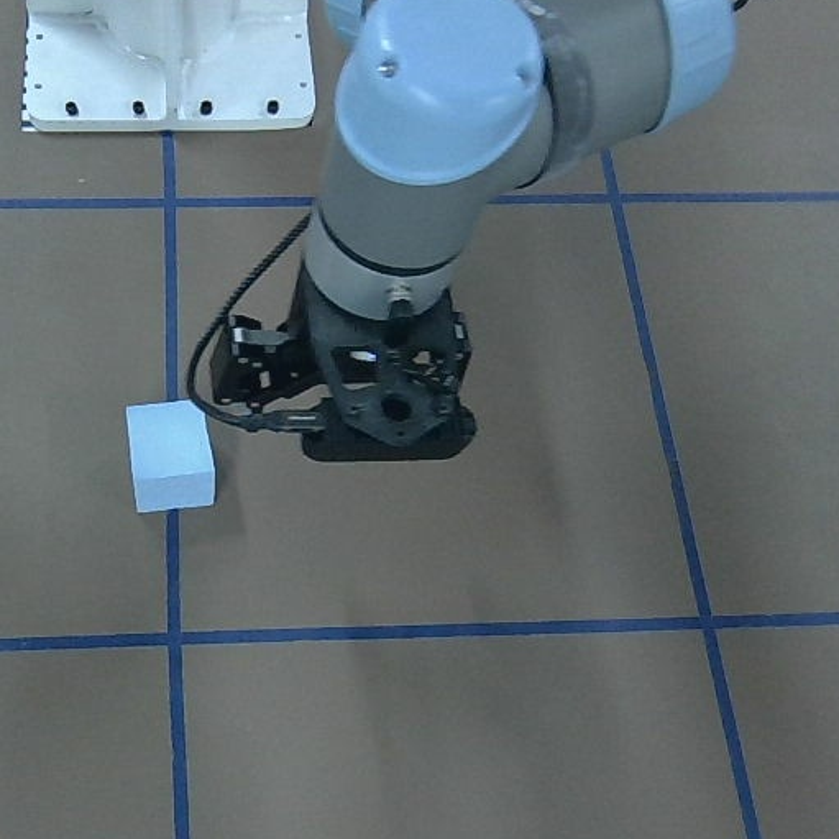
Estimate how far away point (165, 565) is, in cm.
85.5
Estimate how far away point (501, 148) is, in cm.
45.4
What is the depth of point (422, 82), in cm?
43.2
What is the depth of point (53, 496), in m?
0.878
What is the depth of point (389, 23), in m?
0.441
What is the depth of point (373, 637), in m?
0.842
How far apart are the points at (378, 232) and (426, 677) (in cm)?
42.2
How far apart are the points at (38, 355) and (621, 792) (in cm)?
55.9
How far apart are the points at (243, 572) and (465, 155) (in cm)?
45.7
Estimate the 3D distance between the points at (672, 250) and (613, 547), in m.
0.302
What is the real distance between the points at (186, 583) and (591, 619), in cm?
30.7
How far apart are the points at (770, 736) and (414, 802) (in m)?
0.269
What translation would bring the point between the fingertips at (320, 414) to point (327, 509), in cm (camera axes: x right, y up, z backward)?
1.4, -6.3, -14.7
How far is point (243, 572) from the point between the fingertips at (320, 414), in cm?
17.0
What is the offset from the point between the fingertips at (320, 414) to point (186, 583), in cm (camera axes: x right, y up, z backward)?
-9.4, -11.8, -11.6
